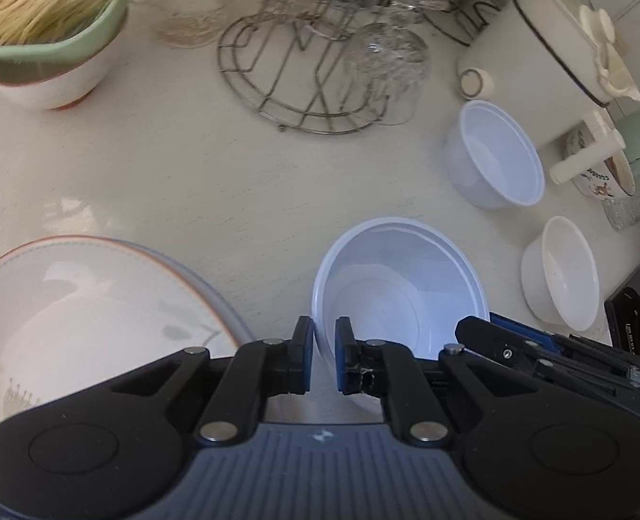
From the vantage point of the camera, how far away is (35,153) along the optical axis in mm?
191

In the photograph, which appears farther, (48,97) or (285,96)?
(285,96)

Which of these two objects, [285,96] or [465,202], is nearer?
[285,96]

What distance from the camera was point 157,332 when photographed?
18.8 cm

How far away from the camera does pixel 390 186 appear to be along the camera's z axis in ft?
0.95

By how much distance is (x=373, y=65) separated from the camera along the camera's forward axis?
0.22 meters

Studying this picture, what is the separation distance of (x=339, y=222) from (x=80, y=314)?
0.19 meters

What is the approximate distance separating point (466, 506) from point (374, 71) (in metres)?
0.25

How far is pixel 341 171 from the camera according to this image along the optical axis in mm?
277

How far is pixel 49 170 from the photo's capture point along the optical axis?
0.19 meters

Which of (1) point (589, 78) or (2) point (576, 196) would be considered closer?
(1) point (589, 78)

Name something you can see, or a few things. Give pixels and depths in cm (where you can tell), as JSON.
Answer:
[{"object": "table", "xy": [183, 182], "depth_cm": 22.9}, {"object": "wire rack", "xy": [297, 77]}, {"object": "cream plate", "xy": [78, 315], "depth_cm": 17.2}, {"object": "white kettle", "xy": [545, 39], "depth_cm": 25.2}, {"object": "white bowl", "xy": [564, 277], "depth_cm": 33.6}]

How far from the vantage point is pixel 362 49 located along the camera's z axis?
21.9 cm

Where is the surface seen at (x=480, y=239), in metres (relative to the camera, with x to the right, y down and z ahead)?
(0.151, -0.018, 0.312)

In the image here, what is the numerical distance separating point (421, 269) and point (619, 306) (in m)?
0.41

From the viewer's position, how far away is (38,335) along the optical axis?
0.16m

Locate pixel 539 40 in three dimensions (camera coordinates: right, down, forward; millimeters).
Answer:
(221, -218, 256)

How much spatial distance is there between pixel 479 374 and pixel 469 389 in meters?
0.02
